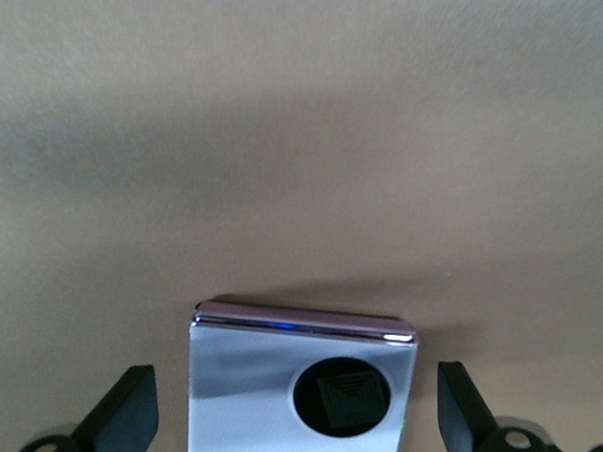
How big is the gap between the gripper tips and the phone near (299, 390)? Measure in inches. 0.5 inches
